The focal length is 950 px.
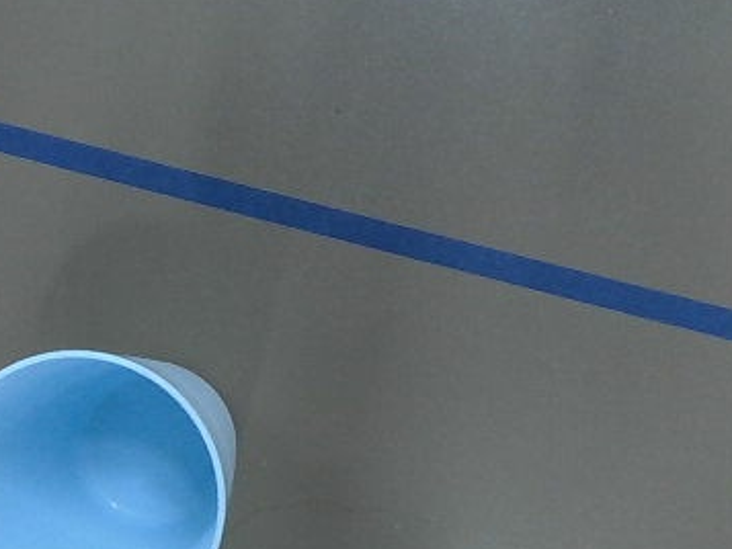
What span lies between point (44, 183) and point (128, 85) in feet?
0.14

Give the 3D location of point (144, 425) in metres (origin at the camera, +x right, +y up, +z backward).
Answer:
(-0.075, -0.051, -0.317)

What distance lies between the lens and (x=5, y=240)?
0.32 m

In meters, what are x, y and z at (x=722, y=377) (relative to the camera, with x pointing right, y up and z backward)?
(0.117, -0.034, -0.315)

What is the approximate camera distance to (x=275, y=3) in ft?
1.04

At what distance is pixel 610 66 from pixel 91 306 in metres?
0.19

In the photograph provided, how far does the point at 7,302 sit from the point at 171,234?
2.42 inches

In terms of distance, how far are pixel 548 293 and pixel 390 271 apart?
53 millimetres

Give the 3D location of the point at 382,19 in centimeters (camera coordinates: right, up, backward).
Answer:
(0.5, 8.6, -31.8)

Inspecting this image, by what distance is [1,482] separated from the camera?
0.888 feet

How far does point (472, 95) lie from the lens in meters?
0.32

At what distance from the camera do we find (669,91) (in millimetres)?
316

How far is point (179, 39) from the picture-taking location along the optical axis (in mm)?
319

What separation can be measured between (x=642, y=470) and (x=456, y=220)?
10.3 centimetres

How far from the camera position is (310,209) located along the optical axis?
12.52 inches

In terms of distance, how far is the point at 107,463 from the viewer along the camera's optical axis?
1.042 ft

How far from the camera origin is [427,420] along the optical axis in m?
0.32

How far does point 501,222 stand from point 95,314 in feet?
0.46
